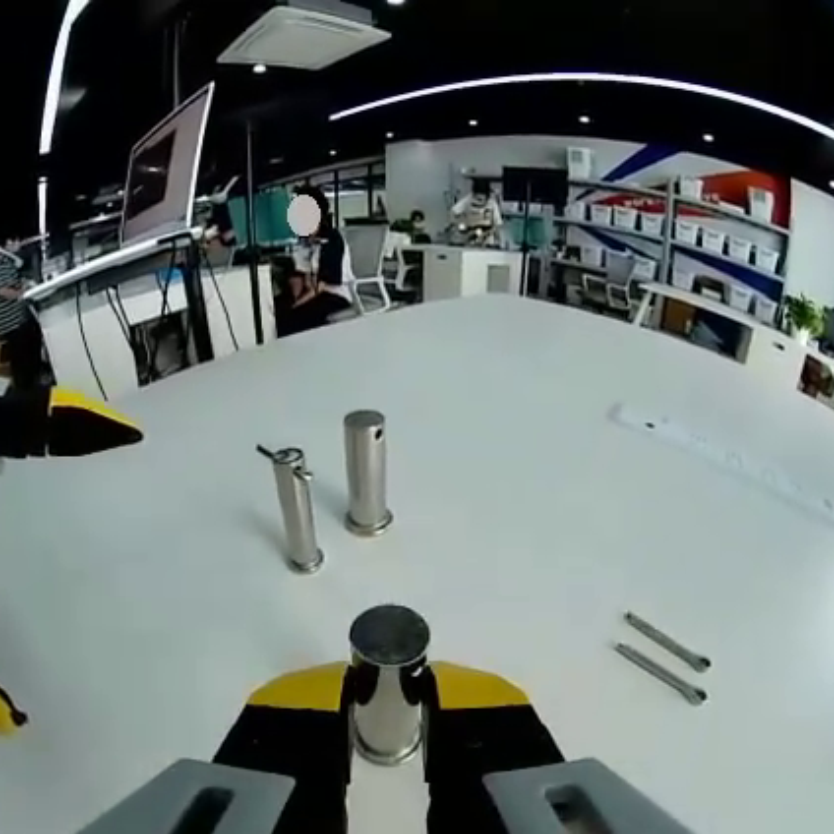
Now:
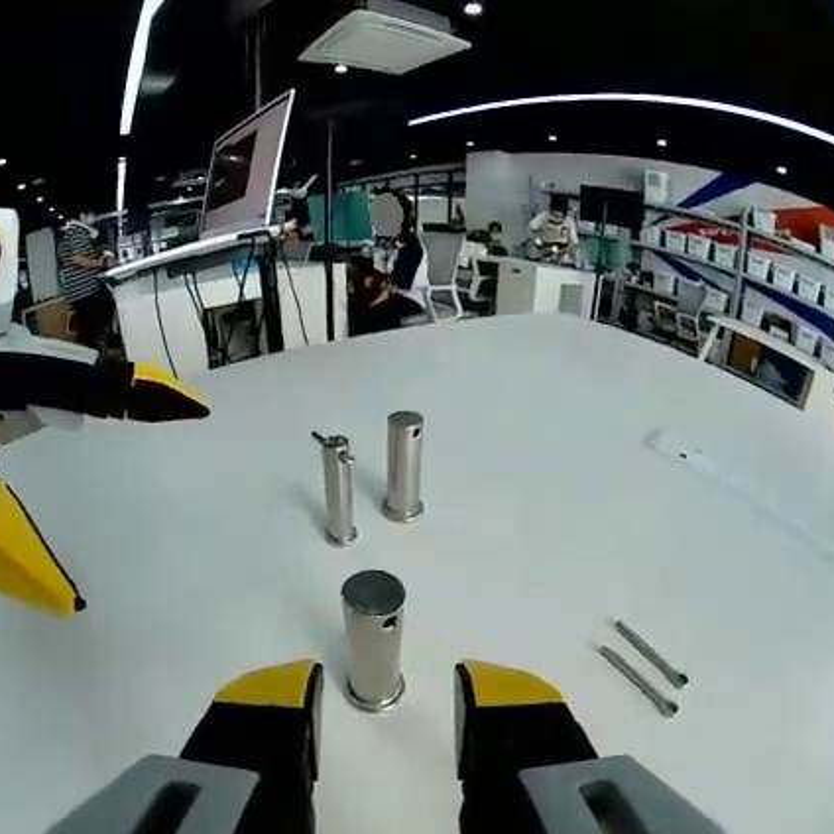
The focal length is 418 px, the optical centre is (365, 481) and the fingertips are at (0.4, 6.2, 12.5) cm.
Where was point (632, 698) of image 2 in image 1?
[656, 691]
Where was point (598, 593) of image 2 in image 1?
[600, 585]
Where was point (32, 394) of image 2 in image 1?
out of view
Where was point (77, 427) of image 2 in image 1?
out of view
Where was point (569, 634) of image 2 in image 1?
[579, 636]
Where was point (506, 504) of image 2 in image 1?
[481, 500]
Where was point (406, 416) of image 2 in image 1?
[365, 415]
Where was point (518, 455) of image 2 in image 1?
[483, 445]
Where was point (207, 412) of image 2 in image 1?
[139, 435]
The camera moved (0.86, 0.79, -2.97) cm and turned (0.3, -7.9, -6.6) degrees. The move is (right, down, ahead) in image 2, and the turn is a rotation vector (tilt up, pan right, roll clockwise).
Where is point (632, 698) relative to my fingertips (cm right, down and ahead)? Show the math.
In image 1: (656, 691)
Lens distortion: too large to triangulate
Depth by eye ≈ 14.0 cm
Right of the camera ≈ 12.0 cm
Down from the camera ≈ 9.7 cm
Offset = (right, down, depth) - fingertips = (12.0, 9.7, 14.0) - (0.4, 6.2, 12.5) = (11.6, 3.5, 1.5) cm
Is that point where the fingertips would close? no
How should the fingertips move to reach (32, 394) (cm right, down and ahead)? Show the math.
In image 1: out of view, so can't triangulate
Depth by eye ≈ 15.0 cm
Right of the camera ≈ -16.0 cm
Down from the camera ≈ -4.2 cm
Offset = (right, down, depth) - fingertips = (-16.0, -4.2, 15.0) - (0.4, 6.2, 12.5) = (-16.4, -10.4, 2.5) cm
Is that point where the fingertips would close? no
